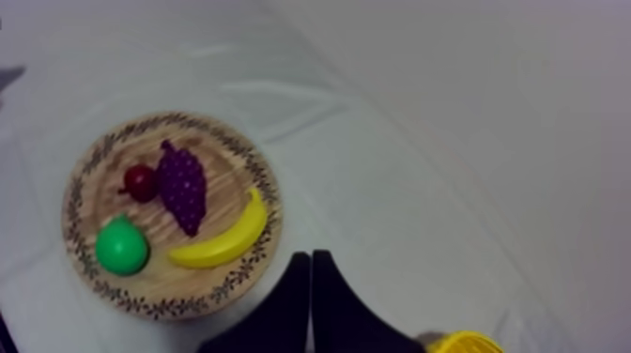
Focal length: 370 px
Operator: How far are the pear @ [121, 246] and the surface at [337, 39] from each other in m? Just the number.
Robot: 0.514
Operator: What depth does the camera see the pear @ [121, 246] at in m? Just the number.
Robot: 0.356
Operator: which is deeper the surface at [49, 329] or the board @ [221, 141]
Robot: board @ [221, 141]
Operator: depth of the surface at [89, 253]
Use m. Just the number.
Robot: 0.378
